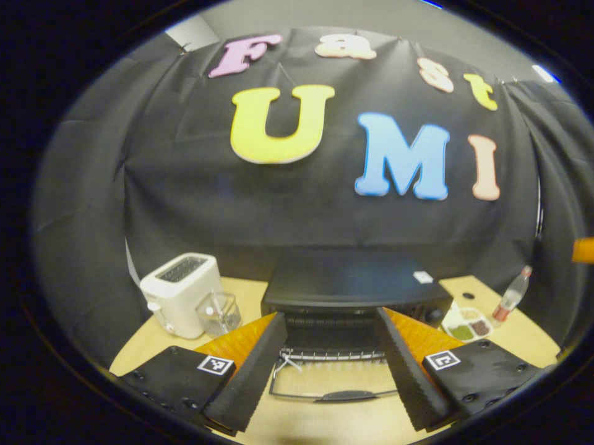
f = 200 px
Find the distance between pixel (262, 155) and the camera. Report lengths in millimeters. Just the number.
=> 579
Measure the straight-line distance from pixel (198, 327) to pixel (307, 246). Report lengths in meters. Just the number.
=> 0.429
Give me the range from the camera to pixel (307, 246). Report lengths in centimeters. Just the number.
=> 63.3
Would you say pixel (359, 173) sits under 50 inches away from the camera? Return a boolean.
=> True
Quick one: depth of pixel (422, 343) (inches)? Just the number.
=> 2.9
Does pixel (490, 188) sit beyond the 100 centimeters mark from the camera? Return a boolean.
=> False
